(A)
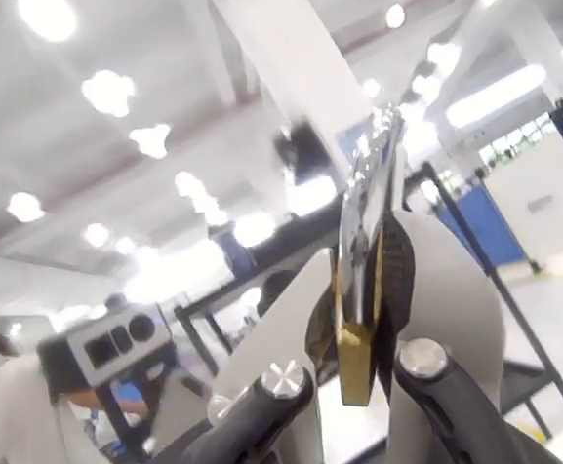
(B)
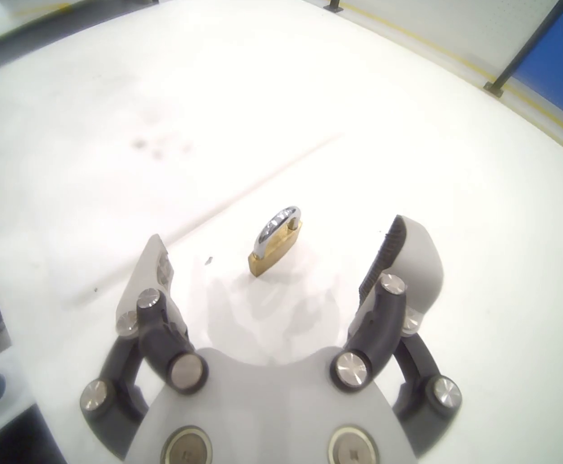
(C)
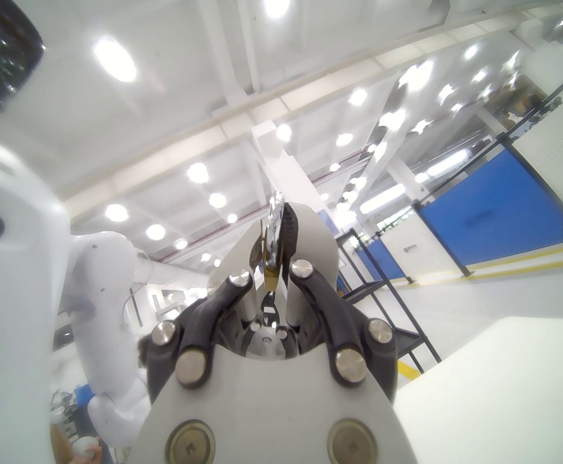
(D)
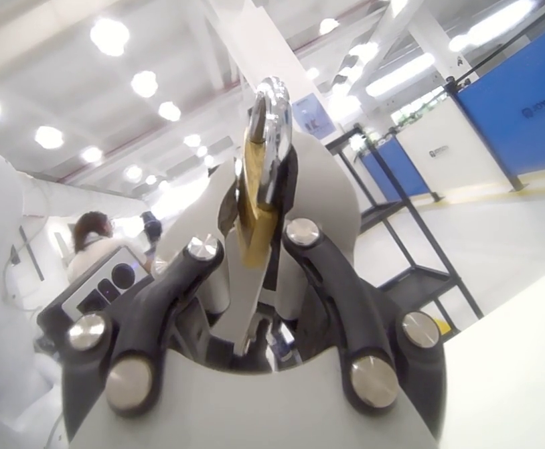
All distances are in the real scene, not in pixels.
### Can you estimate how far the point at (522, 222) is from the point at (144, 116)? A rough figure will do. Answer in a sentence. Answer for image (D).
The estimated distance from the point at (522, 222) to the point at (144, 116) is 4.5 meters.

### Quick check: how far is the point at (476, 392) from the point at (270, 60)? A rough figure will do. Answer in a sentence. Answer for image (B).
Taking depth into account, the point at (476, 392) and the point at (270, 60) are 0.4 meters apart.

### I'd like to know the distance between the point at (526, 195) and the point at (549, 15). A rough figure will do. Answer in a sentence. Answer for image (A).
As the crow flies, the point at (526, 195) to the point at (549, 15) is 3.1 meters.

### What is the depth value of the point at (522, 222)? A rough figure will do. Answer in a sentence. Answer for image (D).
The distance between the lens and the point at (522, 222) is 2.2 meters.

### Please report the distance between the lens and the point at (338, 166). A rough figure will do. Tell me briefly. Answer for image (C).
The point at (338, 166) sits 5.1 meters from the camera.

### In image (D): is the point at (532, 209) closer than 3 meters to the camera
Yes

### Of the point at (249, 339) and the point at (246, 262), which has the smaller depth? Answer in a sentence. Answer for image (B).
Looking at the point at (249, 339) and the point at (246, 262), the camera sits closer to the point at (249, 339).

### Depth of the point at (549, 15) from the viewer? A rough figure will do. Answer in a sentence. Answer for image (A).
Looking through the camera, the point at (549, 15) is about 5.2 meters away.

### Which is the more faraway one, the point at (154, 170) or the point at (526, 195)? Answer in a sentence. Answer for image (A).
Given the point at (154, 170) and the point at (526, 195), the farther one from the lens is the point at (154, 170).

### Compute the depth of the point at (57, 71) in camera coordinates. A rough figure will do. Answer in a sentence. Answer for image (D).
From where the picture was taken, the point at (57, 71) is about 2.9 meters away.

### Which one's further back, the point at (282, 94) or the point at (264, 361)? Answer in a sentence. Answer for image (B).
Of the pair the point at (282, 94) and the point at (264, 361), the one farther out is the point at (282, 94).

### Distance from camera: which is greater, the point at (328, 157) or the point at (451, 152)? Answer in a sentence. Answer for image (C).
Looking at the point at (328, 157) and the point at (451, 152), the one further back is the point at (451, 152).

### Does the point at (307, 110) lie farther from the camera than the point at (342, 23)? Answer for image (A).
No

